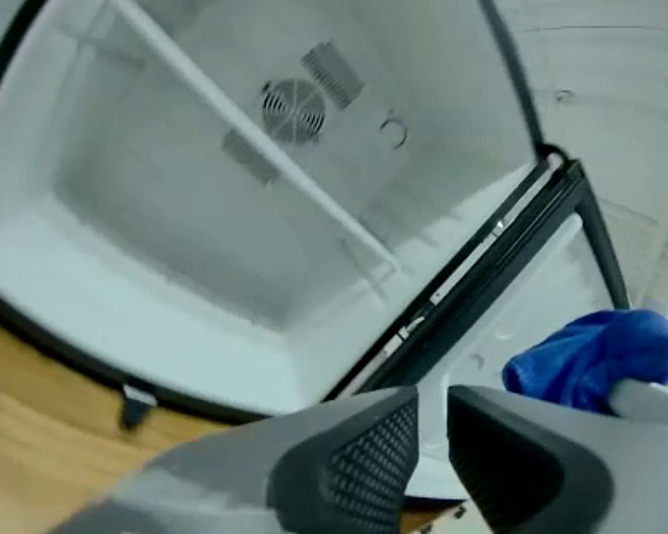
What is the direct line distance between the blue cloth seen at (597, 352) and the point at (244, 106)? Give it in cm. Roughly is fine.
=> 44
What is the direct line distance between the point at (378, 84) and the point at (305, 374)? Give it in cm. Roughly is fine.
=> 42
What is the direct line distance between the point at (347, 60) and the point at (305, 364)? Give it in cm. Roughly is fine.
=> 42
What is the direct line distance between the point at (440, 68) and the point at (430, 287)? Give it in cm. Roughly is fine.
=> 25
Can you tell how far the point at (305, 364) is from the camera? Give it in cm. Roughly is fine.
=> 36
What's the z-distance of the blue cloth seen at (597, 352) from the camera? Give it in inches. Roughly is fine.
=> 4
